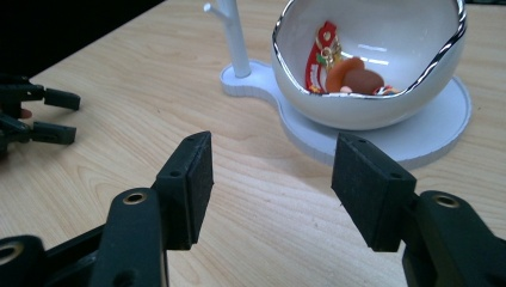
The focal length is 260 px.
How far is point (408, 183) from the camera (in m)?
0.072
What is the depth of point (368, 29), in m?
0.243
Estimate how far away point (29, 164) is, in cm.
30.5
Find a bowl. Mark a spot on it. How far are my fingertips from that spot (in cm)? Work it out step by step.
Where the fingertips would meet: at (272, 163), depth ≈ 11.2 cm
Bowl: at (402, 34), depth ≈ 22.4 cm
Ahead = object depth - fingertip depth = 22.4 - 11.2 = 11.2 cm
Right of the fingertips ≈ 12.3 cm
Down from the fingertips ≈ -10.4 cm
Straight-line distance = √(ahead² + right² + down²) = √(11.2² + 12.3² + (-10.4)²) = 19.6 cm
